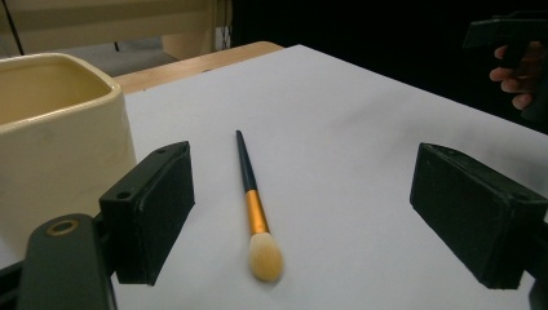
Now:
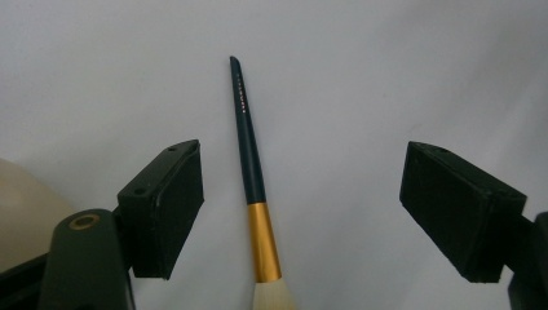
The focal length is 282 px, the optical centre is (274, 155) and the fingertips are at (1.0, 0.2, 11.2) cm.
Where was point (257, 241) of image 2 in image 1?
[250, 211]
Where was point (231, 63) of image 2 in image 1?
[237, 132]
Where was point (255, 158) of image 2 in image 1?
[248, 165]
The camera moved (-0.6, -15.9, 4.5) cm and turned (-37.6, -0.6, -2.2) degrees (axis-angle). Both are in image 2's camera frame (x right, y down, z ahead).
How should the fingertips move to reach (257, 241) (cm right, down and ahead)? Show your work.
In image 1: (250, 211)
Lens distortion: small
With the camera's turn undone = (250, 211) rotated by (37.6, 0.6, 2.2) degrees = (253, 14)
Shift in y = 14 - 241 = -227 px
Pixels from centre = 14 - 155 = -141 px
Depth = (focal length * move down - pixels from centre * move ahead) / shift = (282 * (-15.9) - (-141) * 4.5) / (-227) = (-4483.8 - (-634.5)) / (-227) = -3849.3 / (-227) = 17.0 cm
Right of the camera = (x - centre x) * depth / focal length = (257 - 274) * 17.0 / 282 = -1.0 cm
Down from the camera = (y - centre y) * depth / focal length = (241 - 155) * 17.0 / 282 = 5.2 cm
Offset = (right, down, depth) - fingertips = (-1.0, 5.2, 17.0) - (1.0, 0.2, 11.2) = (-2.0, 5.0, 5.8) cm
Is that point where the fingertips would close? no
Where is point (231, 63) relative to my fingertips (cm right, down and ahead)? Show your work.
In image 1: (237, 132)
Lens distortion: small
With the camera's turn undone = (237, 132) rotated by (37.6, 0.6, 2.2) degrees = (234, -103)
Shift in y = -103 - 63 = -166 px
Pixels from centre = -103 - 155 = -258 px
Depth = (focal length * move down - pixels from centre * move ahead) / shift = (282 * (-15.9) - (-258) * 4.5) / (-166) = (-4483.8 - (-1161)) / (-166) = -3322.8 / (-166) = 20.0 cm
Right of the camera = (x - centre x) * depth / focal length = (231 - 274) * 20.0 / 282 = -3.0 cm
Down from the camera = (y - centre y) * depth / focal length = (63 - 155) * 20.0 / 282 = -6.5 cm
Offset = (right, down, depth) - fingertips = (-3.0, -6.5, 20.0) - (1.0, 0.2, 11.2) = (-4.0, -6.7, 8.8) cm
Is that point where the fingertips would close? no
